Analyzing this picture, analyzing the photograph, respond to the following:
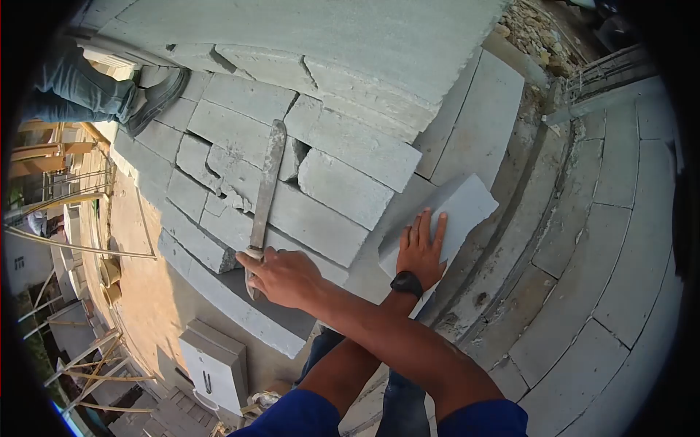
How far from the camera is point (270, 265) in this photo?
1.069ft

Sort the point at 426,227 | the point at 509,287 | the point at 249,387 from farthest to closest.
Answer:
the point at 249,387
the point at 509,287
the point at 426,227

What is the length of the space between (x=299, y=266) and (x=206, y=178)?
385mm

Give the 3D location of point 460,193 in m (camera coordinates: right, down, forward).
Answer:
(0.239, -0.065, 0.441)

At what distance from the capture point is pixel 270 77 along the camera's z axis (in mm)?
430

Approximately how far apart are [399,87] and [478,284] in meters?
0.822

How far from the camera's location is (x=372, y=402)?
0.940 metres

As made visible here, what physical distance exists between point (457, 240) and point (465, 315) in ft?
1.852

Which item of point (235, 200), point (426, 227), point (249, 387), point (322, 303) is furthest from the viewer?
point (249, 387)

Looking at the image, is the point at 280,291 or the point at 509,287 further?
the point at 509,287

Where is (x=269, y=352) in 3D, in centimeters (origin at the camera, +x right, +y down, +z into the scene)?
(-43.5, 70.2, 101.0)

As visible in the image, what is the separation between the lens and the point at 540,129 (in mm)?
688

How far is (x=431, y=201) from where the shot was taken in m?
0.632

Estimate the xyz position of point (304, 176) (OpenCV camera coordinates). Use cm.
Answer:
(-9.8, -10.0, 47.2)

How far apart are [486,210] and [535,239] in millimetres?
513

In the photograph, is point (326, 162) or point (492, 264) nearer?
point (326, 162)

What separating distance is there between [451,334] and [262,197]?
919mm

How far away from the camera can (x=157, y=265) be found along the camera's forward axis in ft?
3.399

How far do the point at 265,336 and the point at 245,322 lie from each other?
0.070 metres

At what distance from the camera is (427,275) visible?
42.5 centimetres

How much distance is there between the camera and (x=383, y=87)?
9.63 inches

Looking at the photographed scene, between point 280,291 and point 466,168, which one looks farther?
point 466,168

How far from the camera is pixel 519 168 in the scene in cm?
75.0
